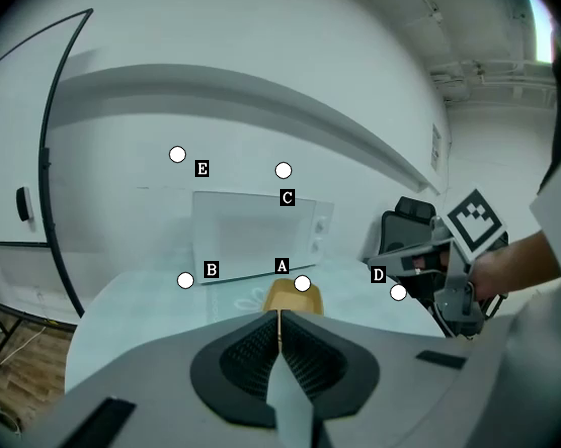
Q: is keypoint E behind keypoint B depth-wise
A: yep
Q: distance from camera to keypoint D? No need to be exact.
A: approximately 449 millimeters
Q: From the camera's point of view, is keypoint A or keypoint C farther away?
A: keypoint C
